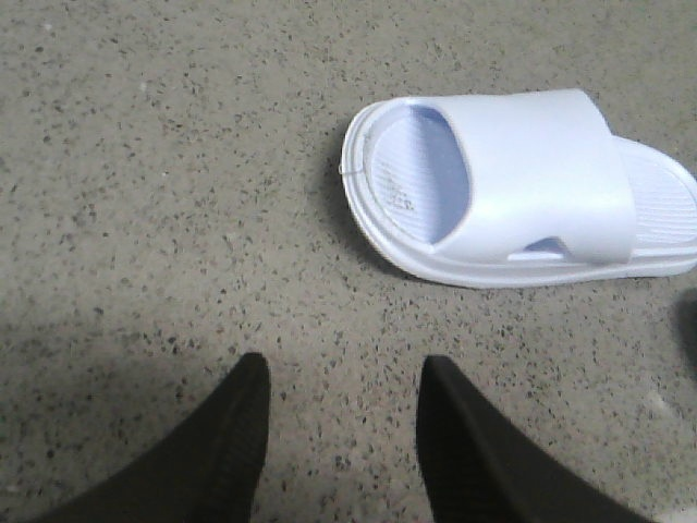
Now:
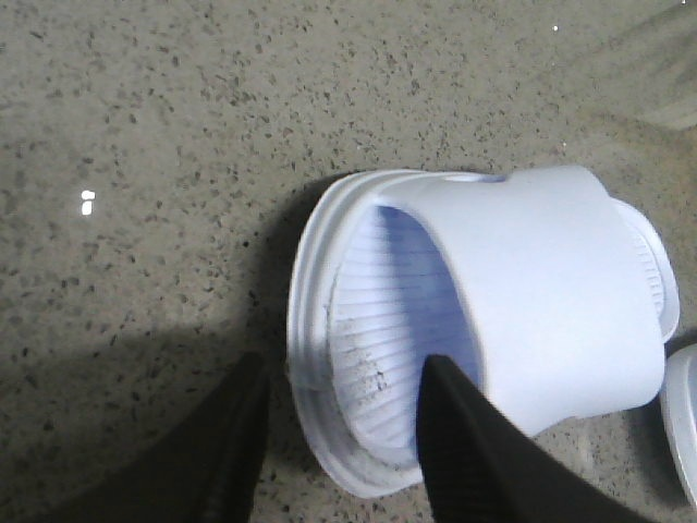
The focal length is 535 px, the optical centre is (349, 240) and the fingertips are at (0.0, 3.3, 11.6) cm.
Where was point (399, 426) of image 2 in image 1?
[422, 232]
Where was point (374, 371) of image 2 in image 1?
[403, 197]
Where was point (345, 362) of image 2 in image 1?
[381, 181]
